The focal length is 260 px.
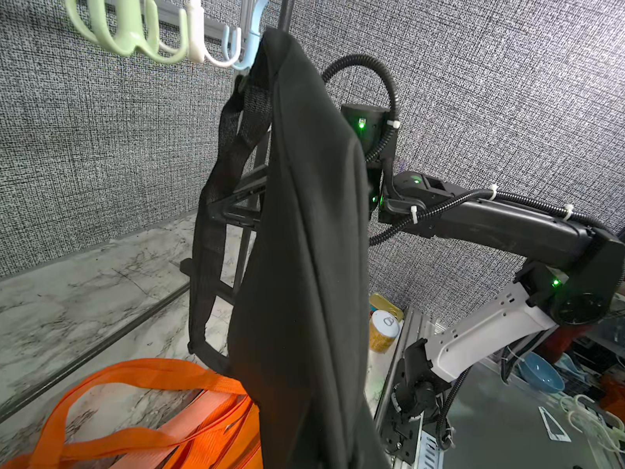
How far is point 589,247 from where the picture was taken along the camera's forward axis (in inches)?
11.48

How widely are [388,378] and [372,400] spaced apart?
0.217ft

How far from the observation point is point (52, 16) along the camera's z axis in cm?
44.4

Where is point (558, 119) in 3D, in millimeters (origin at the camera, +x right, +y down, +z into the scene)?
(499, -219, 498)

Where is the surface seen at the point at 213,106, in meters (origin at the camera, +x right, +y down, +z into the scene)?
(-0.272, -0.335, 0.762)

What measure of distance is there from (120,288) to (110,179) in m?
0.235

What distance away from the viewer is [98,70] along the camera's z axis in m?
0.519

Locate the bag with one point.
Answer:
(305,243)

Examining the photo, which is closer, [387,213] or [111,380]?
[387,213]

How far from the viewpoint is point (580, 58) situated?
0.457 metres

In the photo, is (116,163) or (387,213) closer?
(387,213)

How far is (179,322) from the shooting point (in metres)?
0.541

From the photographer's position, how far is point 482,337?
38.6 centimetres

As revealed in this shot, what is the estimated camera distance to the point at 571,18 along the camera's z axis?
44.7 centimetres

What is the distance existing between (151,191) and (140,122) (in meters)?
0.165

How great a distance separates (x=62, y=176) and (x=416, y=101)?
2.481 ft

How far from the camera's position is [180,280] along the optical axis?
2.025ft

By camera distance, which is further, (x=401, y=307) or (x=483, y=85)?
(x=401, y=307)
